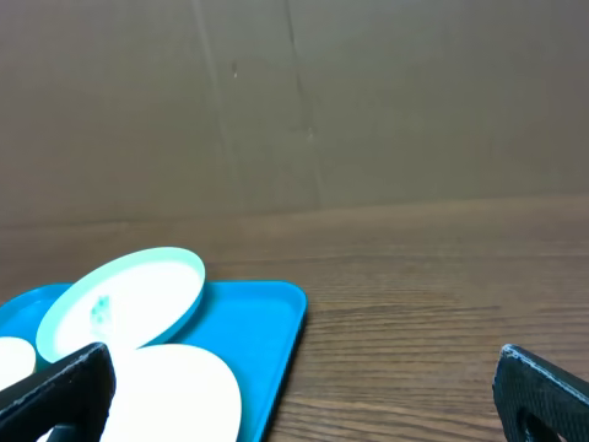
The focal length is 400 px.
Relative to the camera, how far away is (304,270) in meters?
0.491

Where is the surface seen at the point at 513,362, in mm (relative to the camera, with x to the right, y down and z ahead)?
(48, 31, 86)

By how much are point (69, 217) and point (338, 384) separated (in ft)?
2.389

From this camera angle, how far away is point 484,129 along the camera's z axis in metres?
0.539

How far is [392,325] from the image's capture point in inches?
14.63

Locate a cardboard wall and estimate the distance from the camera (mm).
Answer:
[404,98], 553 mm

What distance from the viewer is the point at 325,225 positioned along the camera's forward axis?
59.3 centimetres

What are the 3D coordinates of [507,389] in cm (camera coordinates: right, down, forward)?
(4.8, 3.8, 8.8)

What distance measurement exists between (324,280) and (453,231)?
0.183 metres

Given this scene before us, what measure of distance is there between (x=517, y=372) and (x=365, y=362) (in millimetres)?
268

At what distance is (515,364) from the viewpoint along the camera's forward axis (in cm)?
8.5

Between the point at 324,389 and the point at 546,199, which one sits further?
the point at 546,199

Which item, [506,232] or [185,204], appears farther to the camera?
[185,204]

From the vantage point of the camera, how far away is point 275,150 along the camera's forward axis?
63.9cm

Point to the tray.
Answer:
[263, 324]

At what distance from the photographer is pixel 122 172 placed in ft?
2.436

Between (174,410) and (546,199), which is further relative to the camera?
(546,199)

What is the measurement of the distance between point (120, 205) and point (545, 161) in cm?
72.5

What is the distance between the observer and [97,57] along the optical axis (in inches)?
25.93
